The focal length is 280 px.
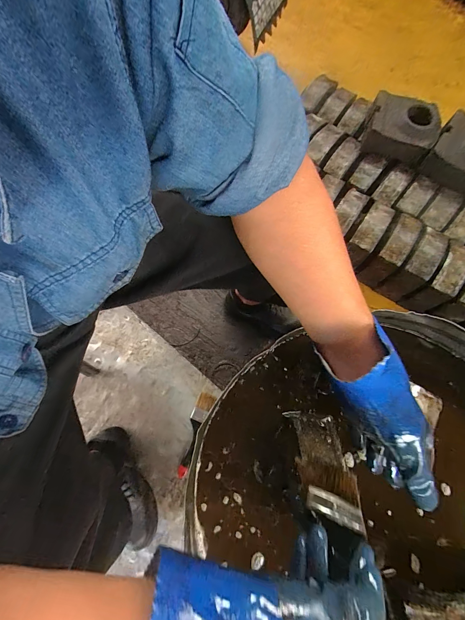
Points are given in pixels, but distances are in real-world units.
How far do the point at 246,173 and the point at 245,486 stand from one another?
44.9cm

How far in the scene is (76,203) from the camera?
0.189m

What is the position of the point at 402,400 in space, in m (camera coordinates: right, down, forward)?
(0.167, 0.089, 0.274)

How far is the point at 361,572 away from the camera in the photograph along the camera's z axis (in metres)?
0.268

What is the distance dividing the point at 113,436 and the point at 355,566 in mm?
598

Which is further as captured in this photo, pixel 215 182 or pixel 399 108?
pixel 399 108

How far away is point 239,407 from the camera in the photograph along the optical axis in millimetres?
480

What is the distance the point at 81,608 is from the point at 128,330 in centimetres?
67.1

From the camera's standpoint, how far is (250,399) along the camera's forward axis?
485 mm

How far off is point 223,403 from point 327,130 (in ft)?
2.808

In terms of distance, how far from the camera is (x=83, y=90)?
15.1 cm

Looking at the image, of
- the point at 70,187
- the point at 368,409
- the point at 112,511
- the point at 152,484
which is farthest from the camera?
the point at 152,484

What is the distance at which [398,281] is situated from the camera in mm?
780

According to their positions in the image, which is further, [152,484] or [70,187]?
[152,484]

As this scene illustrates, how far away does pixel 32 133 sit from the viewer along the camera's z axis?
0.484 feet

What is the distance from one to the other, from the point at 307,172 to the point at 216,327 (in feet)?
2.047

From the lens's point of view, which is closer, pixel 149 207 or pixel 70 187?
pixel 70 187

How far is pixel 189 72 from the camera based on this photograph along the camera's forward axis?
0.536ft

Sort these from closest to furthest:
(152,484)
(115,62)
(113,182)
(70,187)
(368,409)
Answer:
(115,62) < (70,187) < (113,182) < (368,409) < (152,484)

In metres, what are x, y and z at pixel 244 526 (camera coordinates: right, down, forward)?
(0.018, 0.328, 0.425)

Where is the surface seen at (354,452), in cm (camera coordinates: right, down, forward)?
(19.9, 23.3, 45.8)

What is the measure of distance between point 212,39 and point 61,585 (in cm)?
40.1

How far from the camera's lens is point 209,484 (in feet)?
1.466
